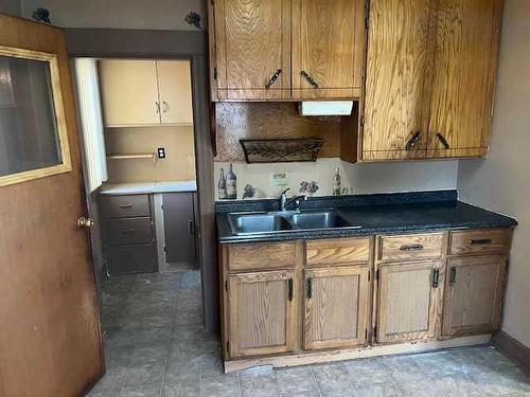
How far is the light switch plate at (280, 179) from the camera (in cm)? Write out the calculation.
Opposite edges: (271, 180), (288, 180)
True span ≈ 11.7 cm
Apparent span = 288 - 271 = 17 px
Focal length ≈ 410 px
Distance from the camera = focal length * true span / apparent span = 410 * 11.7 / 17 = 282.2 cm
